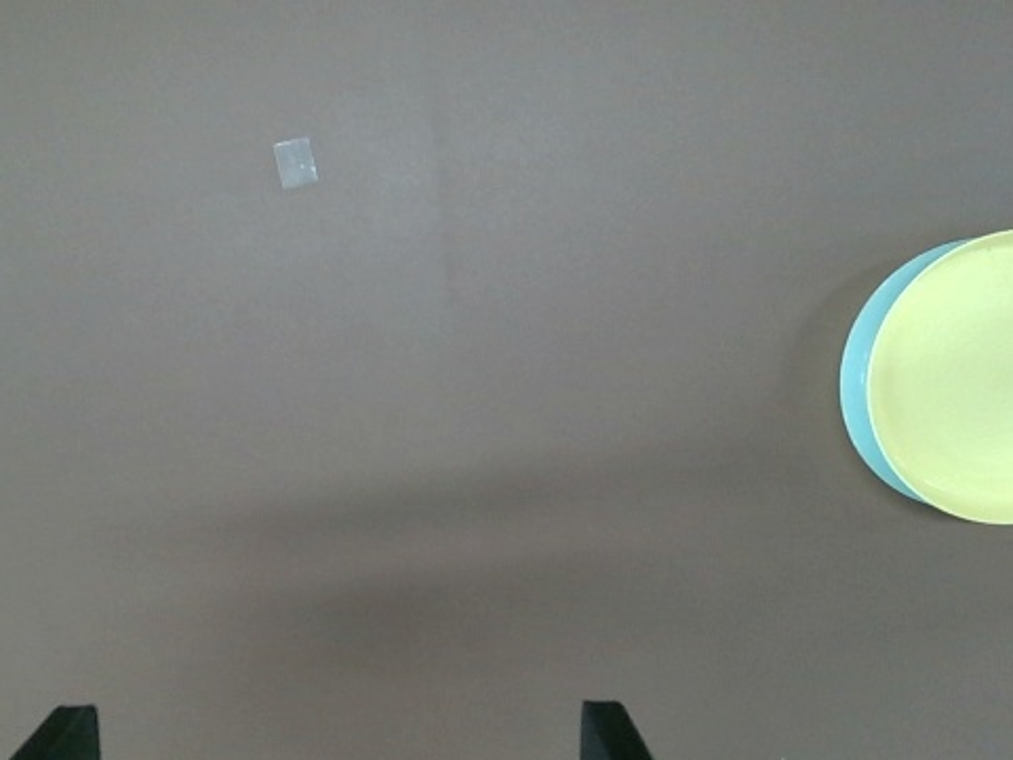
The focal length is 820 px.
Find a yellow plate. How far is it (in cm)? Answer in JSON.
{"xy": [978, 380], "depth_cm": 51.8}
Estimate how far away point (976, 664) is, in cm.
56.2
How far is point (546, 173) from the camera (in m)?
0.529
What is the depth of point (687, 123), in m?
0.521
